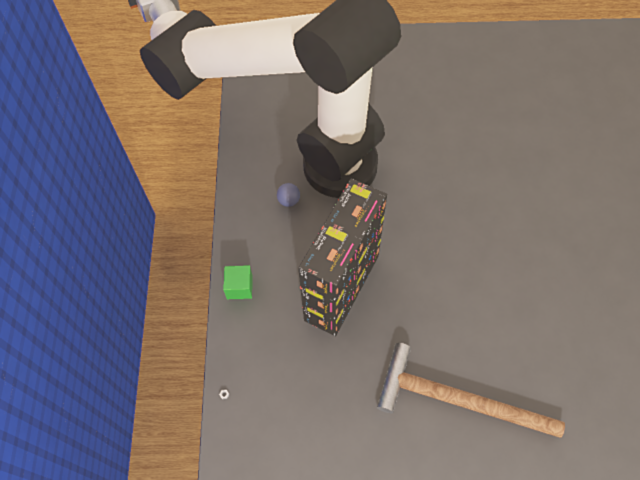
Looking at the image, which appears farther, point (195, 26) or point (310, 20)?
point (195, 26)

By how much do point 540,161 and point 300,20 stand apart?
0.565m

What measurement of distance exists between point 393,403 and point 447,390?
8.8cm

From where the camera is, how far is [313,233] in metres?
1.235

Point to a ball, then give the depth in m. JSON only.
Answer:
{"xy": [288, 194], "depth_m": 1.226}

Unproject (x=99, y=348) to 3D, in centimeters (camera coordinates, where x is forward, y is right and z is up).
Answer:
(164.0, -53.0, -26.1)

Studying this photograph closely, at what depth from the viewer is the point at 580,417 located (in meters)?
1.080

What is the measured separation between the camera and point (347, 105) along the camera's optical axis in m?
1.061

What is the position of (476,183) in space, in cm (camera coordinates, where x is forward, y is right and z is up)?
(127.7, 29.3, 10.6)

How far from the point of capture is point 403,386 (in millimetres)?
1088

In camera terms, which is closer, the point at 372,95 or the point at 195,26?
the point at 195,26

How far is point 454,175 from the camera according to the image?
1.286 meters

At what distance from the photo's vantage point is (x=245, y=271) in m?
1.156

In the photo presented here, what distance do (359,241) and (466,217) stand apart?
0.341m

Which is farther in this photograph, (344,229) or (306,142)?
(306,142)

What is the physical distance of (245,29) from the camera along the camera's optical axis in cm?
106.1

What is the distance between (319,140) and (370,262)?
0.223m

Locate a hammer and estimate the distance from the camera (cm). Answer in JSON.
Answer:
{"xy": [456, 397], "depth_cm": 107.2}

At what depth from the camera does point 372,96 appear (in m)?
1.373
